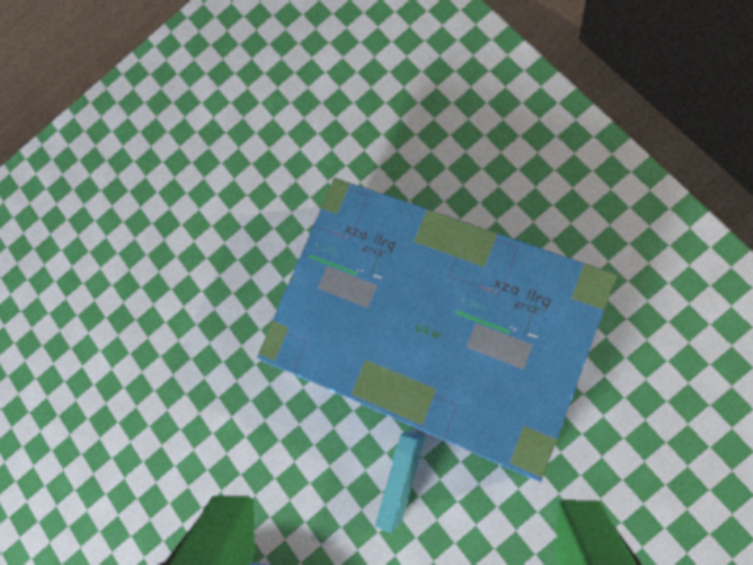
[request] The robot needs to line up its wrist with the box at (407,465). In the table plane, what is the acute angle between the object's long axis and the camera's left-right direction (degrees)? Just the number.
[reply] 73
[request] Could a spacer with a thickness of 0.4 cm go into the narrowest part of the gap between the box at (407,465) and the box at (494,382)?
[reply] yes
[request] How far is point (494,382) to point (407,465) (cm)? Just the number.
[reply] 7.2
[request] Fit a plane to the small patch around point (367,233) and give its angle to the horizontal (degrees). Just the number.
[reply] 0
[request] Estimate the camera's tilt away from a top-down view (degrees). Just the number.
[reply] 17
